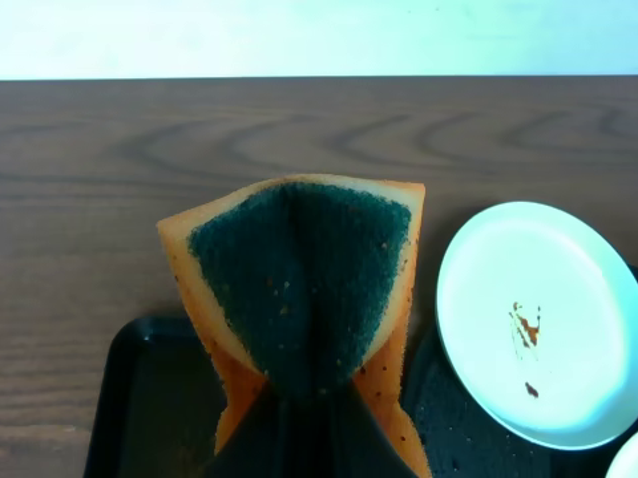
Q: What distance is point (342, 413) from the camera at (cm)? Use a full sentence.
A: The z-distance from the camera to point (342, 413) is 7.1 cm.
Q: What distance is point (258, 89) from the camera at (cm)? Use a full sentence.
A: The z-distance from the camera to point (258, 89) is 45.8 cm.
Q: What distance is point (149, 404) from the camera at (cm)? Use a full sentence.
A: The z-distance from the camera to point (149, 404) is 28.9 cm.
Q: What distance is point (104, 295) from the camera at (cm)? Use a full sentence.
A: The z-distance from the camera to point (104, 295) is 32.4 cm.
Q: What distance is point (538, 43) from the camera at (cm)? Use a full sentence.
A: The z-distance from the camera to point (538, 43) is 49.0 cm.
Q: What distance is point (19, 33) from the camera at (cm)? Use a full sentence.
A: The z-distance from the camera to point (19, 33) is 36.6 cm.
